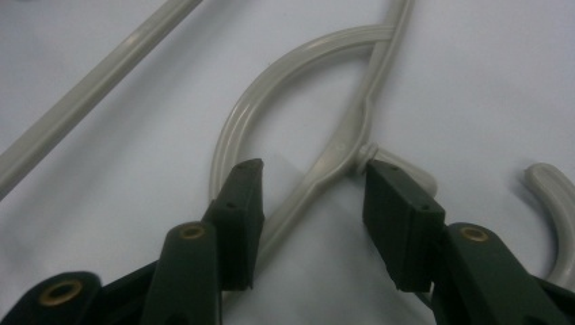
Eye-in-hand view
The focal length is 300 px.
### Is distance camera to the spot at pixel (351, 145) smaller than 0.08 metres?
nope

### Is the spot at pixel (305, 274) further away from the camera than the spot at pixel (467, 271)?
yep

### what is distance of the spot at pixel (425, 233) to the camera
0.065 metres

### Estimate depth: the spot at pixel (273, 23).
0.150 metres

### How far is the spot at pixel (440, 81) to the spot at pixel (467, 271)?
0.100 metres

